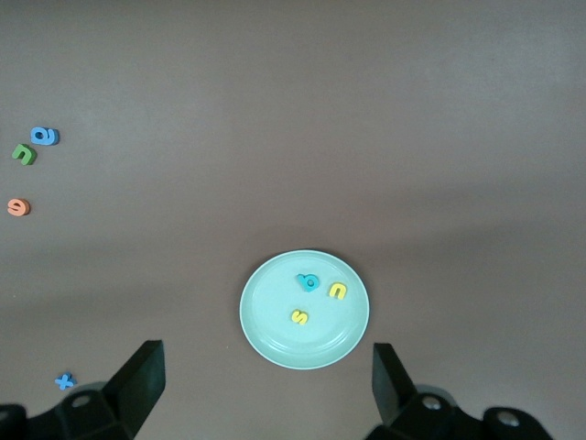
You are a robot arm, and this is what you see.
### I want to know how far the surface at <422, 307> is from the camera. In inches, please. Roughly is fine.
22

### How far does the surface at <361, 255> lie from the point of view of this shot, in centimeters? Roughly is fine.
55

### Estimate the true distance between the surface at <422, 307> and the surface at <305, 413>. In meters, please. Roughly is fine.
0.27

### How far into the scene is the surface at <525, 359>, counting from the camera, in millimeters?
590

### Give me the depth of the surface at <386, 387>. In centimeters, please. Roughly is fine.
12

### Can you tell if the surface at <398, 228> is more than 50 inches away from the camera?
no

